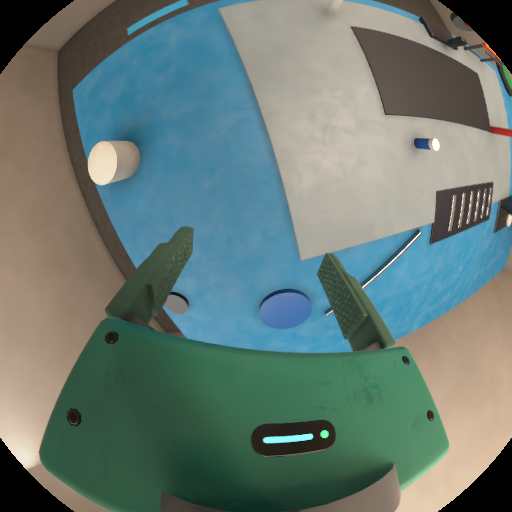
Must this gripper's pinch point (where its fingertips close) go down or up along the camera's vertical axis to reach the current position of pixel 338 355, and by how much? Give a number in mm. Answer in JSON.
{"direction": "down", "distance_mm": 33}

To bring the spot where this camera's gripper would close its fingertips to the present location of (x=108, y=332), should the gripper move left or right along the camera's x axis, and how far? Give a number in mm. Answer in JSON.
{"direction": "left", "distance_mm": 42}

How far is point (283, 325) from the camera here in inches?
15.37

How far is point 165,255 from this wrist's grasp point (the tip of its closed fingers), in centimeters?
7.3

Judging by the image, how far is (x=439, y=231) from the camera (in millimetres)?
285

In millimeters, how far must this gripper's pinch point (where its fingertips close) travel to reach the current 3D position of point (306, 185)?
168

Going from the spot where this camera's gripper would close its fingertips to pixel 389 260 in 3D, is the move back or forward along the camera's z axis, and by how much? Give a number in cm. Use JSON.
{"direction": "forward", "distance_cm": 17.3}

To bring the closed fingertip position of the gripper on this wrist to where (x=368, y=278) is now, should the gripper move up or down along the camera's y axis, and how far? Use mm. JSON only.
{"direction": "down", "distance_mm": 49}

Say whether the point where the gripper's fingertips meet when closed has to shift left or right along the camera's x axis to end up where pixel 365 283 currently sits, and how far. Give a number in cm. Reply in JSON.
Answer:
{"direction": "right", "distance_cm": 22.3}

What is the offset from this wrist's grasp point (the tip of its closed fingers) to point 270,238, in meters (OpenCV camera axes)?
(0.021, -0.026, 0.162)

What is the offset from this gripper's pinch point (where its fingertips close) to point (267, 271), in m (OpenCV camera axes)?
(0.018, 0.031, 0.194)

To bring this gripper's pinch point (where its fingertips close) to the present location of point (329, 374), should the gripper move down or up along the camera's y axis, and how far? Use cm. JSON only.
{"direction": "down", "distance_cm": 3.5}

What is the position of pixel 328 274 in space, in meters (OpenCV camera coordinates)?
(0.055, 0.014, 0.136)

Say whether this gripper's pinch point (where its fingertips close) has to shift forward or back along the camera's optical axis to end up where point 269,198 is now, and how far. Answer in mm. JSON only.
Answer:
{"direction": "forward", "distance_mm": 130}

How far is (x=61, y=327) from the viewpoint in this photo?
1.953 feet

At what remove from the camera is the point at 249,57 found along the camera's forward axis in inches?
6.35

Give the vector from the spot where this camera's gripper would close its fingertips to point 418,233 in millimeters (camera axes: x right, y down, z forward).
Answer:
(329, -43, 138)

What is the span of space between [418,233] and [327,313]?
0.264 m
